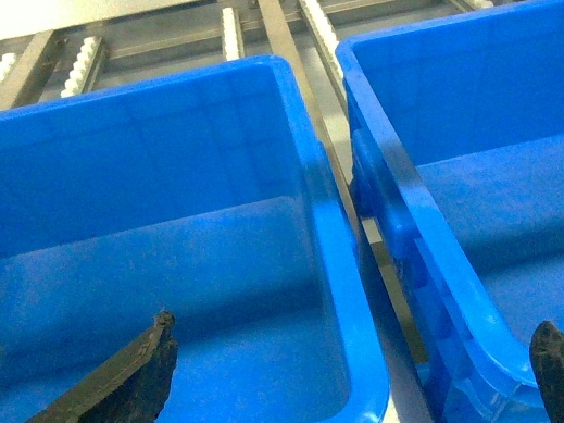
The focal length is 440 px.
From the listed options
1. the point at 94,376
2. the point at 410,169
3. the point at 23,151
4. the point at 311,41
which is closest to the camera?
the point at 94,376

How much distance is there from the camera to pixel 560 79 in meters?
0.434

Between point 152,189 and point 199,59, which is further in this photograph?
point 199,59

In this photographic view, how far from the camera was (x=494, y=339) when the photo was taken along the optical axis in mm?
170

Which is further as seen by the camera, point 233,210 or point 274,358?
point 233,210

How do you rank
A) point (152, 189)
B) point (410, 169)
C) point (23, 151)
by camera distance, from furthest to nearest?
point (152, 189), point (23, 151), point (410, 169)

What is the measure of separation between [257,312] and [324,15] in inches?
26.33

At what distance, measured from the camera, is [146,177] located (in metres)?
0.444

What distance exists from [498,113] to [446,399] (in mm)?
320

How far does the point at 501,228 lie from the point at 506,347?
0.283 m

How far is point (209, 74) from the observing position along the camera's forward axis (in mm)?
381

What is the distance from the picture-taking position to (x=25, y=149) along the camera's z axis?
403mm

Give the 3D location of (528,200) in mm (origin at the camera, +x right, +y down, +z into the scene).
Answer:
(255, -12, 434)

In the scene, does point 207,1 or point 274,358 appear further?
point 207,1

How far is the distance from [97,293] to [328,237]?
308mm

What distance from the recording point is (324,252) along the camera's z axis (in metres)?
0.222

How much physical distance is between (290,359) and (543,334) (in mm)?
288

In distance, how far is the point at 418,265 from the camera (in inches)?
10.24

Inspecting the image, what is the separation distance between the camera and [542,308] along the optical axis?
354 mm

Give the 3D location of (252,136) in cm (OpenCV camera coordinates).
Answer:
(-2.7, -7.1, 42.7)

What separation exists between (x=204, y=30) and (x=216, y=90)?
644 mm

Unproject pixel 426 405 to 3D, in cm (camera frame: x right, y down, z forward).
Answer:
(9.7, 13.0, 27.8)

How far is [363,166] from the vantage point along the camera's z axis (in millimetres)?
332
